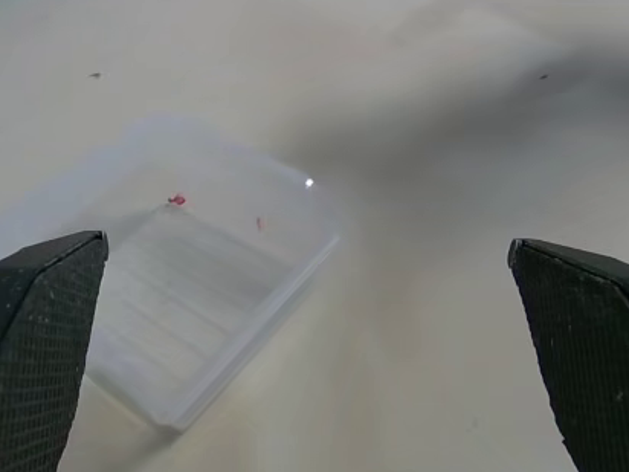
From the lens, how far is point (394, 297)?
0.761 ft

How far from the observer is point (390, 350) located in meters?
0.21

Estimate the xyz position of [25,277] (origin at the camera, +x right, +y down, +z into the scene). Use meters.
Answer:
(-0.036, 0.005, 0.072)

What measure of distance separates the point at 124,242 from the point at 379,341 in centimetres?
12.1

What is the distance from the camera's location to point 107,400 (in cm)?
20.8

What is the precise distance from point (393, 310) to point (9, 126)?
25.4 centimetres

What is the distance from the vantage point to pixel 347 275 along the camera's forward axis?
0.791 ft

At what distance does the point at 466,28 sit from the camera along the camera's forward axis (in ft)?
1.23

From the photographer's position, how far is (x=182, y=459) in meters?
0.19

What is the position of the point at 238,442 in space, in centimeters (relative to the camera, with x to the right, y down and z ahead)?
(-2.5, 6.7, 19.5)

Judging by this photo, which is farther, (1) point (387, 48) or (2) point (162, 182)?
(1) point (387, 48)

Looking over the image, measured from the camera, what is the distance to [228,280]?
0.800 feet

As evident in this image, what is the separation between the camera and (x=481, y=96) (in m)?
0.32

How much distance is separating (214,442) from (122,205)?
0.428ft

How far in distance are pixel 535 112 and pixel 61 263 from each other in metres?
0.28

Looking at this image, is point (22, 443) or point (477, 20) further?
point (477, 20)

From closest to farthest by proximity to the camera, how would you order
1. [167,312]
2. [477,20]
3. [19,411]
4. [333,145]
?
[19,411], [167,312], [333,145], [477,20]

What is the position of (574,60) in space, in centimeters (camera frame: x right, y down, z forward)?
(14.2, -9.7, 33.8)

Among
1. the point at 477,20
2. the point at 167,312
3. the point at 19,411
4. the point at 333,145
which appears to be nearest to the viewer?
the point at 19,411

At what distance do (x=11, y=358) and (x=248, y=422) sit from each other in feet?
0.48

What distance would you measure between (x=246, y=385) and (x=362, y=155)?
5.16 inches

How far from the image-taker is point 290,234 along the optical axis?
0.851 feet
